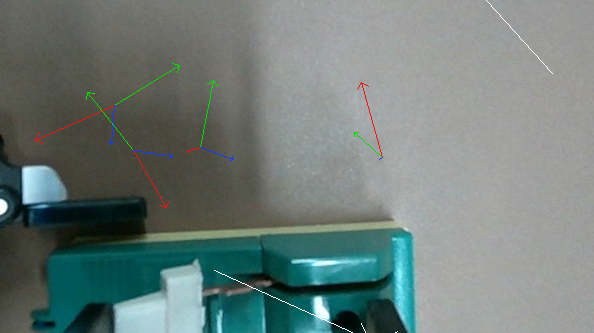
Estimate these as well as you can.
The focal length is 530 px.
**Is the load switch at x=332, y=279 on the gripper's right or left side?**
right

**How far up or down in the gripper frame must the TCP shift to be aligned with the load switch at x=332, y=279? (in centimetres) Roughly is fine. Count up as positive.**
2

